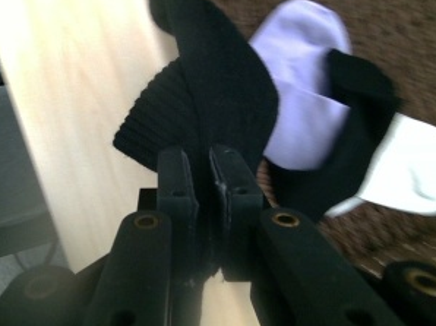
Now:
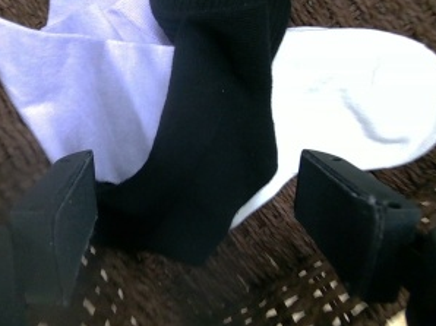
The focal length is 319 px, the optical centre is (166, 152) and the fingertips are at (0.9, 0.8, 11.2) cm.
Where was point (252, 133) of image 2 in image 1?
[360, 166]
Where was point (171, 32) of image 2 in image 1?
[339, 95]
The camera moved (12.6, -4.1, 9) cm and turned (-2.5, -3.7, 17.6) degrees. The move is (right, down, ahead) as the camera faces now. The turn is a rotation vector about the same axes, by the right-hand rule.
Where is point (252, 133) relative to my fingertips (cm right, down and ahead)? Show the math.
Same point in image 1: (360, 166)
Lens distortion: small
Corrected for the turn = (360, 166) rotated by (2.5, 3.7, -17.6) degrees = (382, 87)
Parallax in x = 382 - 252 = 130 px
Pixels from centre = 382 - 166 = 216 px
Depth = (focal length * move right - pixels from centre * move ahead) / parallax = (319 * 12.6 - 216 * 9) / 130 = (4019.4 - 1944) / 130 = 2075.4 / 130 = 16.0 cm
Right of the camera = (x - centre x) * depth / focal length = (252 - 166) * 16.0 / 319 = 4.3 cm
Down from the camera = (y - centre y) * depth / focal length = (133 - 152) * 16.0 / 319 = -1.0 cm
Offset = (right, down, depth) - fingertips = (4.3, -1.0, 16.0) - (0.9, 0.8, 11.2) = (3.4, -1.8, 4.8) cm
Between the fingers? no
